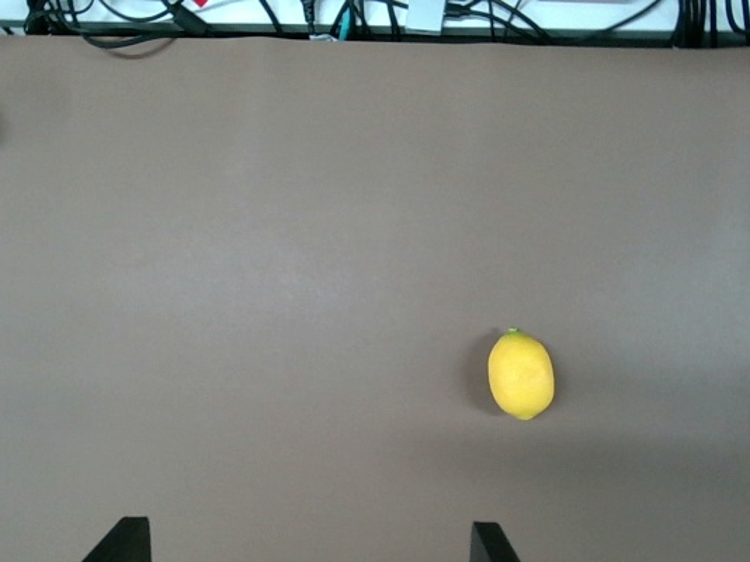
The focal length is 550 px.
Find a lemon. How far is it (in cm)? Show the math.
Position in the image: (520, 374)
Edge pixels: (521, 332), (521, 419)
Size in the image = 419 − 332 = 87 px
Physical size ≈ 8.7 cm
Distance = focal length × physical size / size in the image = 550 × 8.7 / 87 = 55.0 cm
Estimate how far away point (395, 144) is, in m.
0.60
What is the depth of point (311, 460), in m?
0.62
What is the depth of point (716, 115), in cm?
55.5
